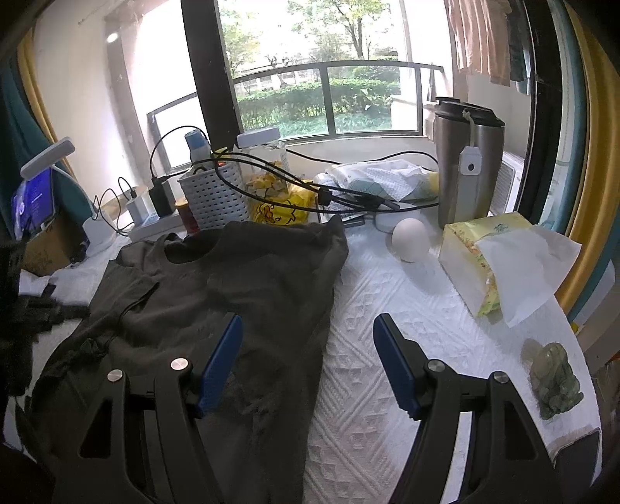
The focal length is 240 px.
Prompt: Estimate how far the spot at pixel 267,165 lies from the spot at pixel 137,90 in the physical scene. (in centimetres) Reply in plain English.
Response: A string stretched from the spot at pixel 137,90 to the spot at pixel 267,165 would measure 209.2 centimetres.

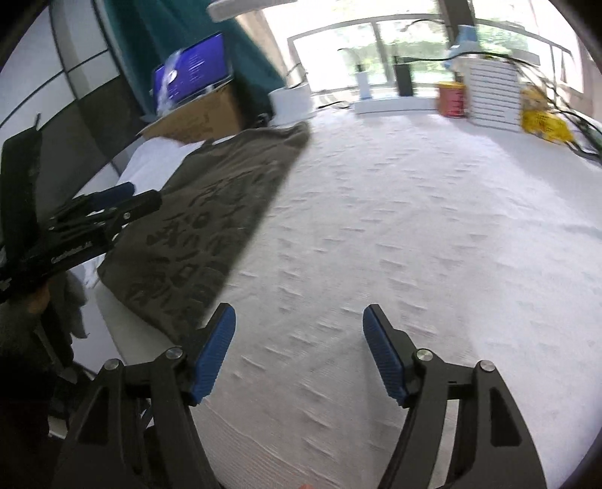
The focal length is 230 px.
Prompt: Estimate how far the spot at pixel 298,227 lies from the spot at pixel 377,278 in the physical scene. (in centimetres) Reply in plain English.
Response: A string stretched from the spot at pixel 377,278 to the spot at pixel 298,227 would measure 8.8 centimetres.

